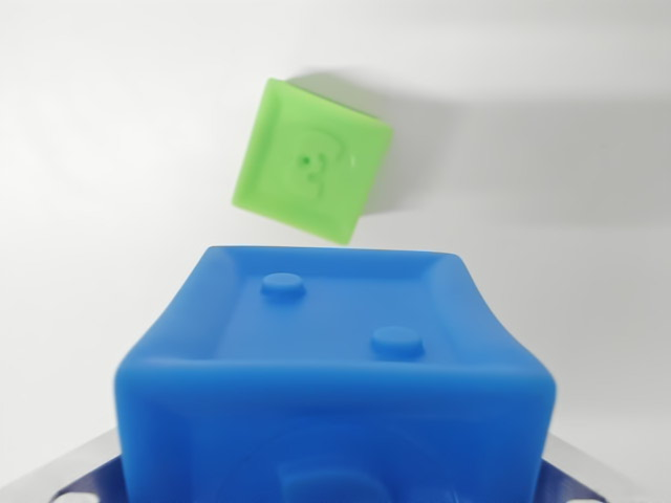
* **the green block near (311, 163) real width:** 54 millimeters
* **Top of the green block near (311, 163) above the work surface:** 52 millimeters
